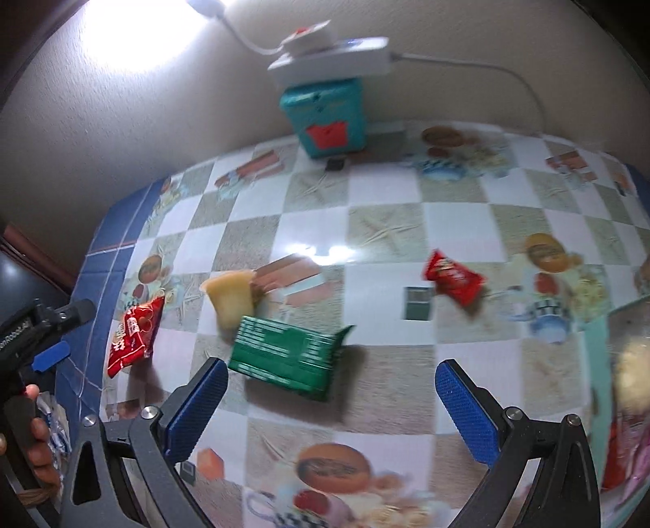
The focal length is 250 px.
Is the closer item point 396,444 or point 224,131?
point 396,444

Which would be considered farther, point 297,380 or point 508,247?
point 508,247

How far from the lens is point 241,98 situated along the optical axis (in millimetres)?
242

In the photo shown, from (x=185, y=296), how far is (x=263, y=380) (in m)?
0.138

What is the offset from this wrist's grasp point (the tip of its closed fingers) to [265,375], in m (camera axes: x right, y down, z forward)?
(-0.042, 0.020, 0.020)

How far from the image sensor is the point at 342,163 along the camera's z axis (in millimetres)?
248

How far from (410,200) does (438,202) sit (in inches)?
1.02

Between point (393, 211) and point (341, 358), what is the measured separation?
13.0 cm

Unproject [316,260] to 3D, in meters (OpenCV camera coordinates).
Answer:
(-0.011, -0.021, 0.203)

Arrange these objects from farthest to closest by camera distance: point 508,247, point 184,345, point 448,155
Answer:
point 448,155
point 184,345
point 508,247

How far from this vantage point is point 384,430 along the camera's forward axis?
140 mm

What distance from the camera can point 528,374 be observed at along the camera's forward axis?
0.416ft

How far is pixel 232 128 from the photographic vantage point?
0.934 ft

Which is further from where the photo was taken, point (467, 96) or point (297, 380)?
point (467, 96)

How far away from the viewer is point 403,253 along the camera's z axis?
0.187 metres

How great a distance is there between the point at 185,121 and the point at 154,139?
78mm

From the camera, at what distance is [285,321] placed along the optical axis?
188 mm

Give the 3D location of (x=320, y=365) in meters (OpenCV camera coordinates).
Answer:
(-0.005, 0.048, 0.145)

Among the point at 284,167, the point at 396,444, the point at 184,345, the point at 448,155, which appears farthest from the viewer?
the point at 284,167

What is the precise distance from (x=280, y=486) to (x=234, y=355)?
10.4 cm

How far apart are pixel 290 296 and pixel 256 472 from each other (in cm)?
14.3

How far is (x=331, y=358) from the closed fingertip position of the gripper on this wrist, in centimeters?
1.9

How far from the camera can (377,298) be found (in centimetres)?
17.8

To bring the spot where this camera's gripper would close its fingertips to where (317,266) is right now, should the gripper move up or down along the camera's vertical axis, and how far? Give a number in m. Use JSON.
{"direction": "up", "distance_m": 0.053}

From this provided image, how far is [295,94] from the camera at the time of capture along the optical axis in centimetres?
18.8

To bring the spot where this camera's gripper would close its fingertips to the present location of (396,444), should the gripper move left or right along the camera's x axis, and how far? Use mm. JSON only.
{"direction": "right", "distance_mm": 42}

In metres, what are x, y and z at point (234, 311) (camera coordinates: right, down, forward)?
(-0.070, 0.018, 0.173)
